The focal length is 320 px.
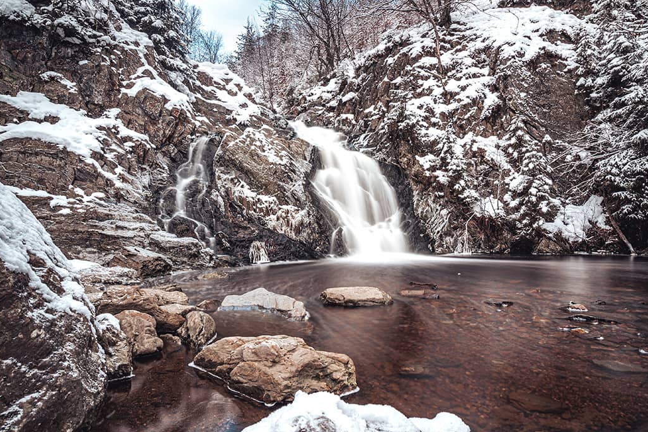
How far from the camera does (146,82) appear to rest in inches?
454

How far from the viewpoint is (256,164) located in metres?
11.0

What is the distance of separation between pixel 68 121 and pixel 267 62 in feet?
71.1

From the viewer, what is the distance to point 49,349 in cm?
195

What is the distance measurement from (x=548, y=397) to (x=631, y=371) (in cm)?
106

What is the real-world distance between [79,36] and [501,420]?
49.3 feet

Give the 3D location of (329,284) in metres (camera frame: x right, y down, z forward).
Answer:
(0.13, 1.47, 6.88)

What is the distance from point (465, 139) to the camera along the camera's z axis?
12.4 meters

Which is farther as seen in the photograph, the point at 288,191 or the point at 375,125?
the point at 375,125

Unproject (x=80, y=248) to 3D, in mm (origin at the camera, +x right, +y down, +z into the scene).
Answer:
(-5418, 713, 7526)

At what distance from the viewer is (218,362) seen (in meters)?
2.96

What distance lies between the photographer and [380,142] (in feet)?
46.2

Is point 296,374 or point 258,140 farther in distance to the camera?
point 258,140

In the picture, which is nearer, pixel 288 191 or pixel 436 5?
pixel 288 191

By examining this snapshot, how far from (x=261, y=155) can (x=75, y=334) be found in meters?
9.64

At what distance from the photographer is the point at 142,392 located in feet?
8.90

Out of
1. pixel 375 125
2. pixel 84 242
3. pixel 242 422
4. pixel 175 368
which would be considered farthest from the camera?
pixel 375 125

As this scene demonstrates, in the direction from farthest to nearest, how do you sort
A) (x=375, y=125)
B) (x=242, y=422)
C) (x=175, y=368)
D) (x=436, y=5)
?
(x=436, y=5) > (x=375, y=125) > (x=175, y=368) > (x=242, y=422)

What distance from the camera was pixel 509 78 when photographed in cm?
1292

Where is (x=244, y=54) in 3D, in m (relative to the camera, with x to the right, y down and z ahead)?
(-7.43, -15.29, 30.31)

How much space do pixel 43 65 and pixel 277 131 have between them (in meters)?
7.54

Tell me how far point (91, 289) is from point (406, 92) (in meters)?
13.6

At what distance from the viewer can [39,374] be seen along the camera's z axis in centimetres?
187
